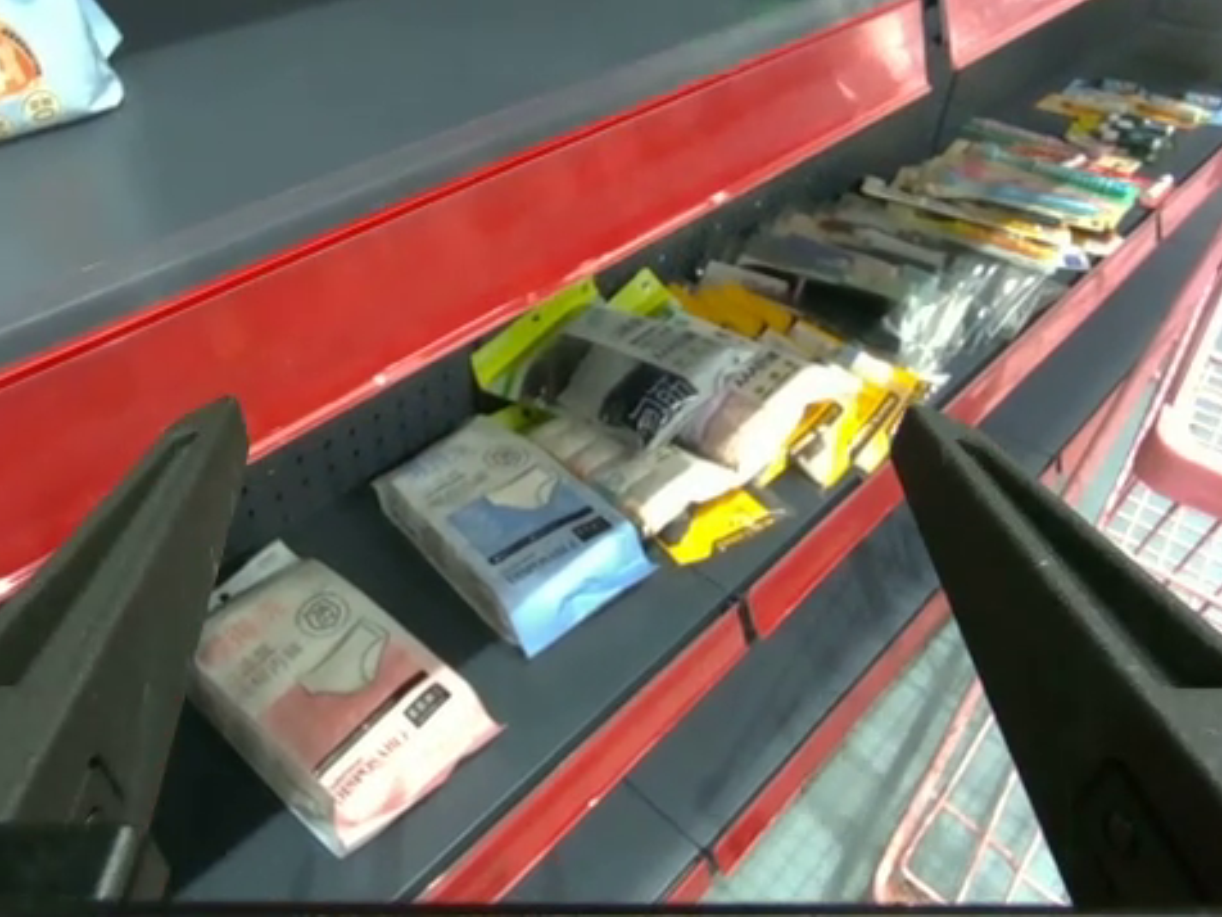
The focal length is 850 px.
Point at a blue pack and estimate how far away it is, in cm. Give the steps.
Location: (517, 530)
Opposite edges: (452, 584), (568, 476)
Span in the image = √((568 − 452)² + (584 − 476)²) = 158 px
Physical span ≈ 12.3 cm
Depth = focal length × physical span ÷ span in the image = 850 × 12.3 ÷ 158 = 66.2 cm
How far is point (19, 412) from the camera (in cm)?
16.9
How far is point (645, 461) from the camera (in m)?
0.668
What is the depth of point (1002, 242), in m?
0.923
